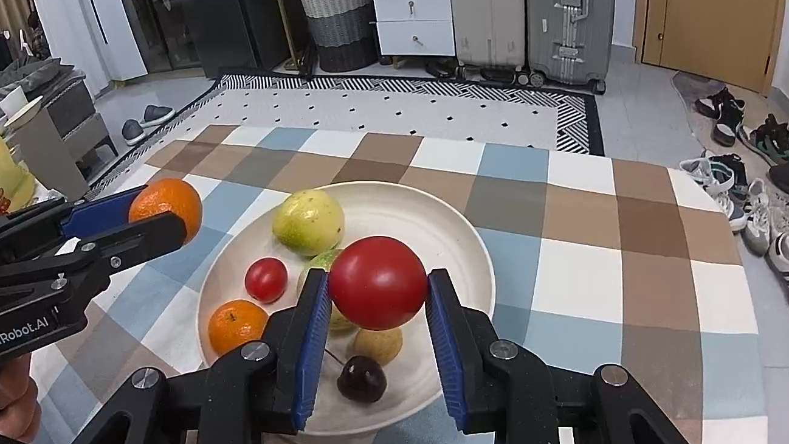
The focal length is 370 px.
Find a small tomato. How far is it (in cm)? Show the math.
Location: (267, 280)
Opposite edges: (249, 267), (285, 291)
Apparent size = √((285 - 249)² + (291 - 267)²) = 43 px
Actual size ≈ 3.3 cm
Depth = focal length · actual size / apparent size = 370 · 3.3 / 43 = 28.4 cm
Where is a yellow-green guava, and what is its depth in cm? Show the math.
Location: (308, 222)
Opposite edges: (292, 251), (327, 194)
Apparent size = √((327 - 292)² + (251 - 194)²) = 67 px
Actual size ≈ 5.3 cm
Depth = focal length · actual size / apparent size = 370 · 5.3 / 67 = 29.3 cm
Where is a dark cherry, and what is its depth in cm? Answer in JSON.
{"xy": [361, 379], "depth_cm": 19.4}
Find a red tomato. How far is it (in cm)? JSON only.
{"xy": [378, 283], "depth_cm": 11.2}
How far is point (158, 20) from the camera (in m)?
2.423
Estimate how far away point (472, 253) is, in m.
0.262
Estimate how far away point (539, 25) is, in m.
1.386
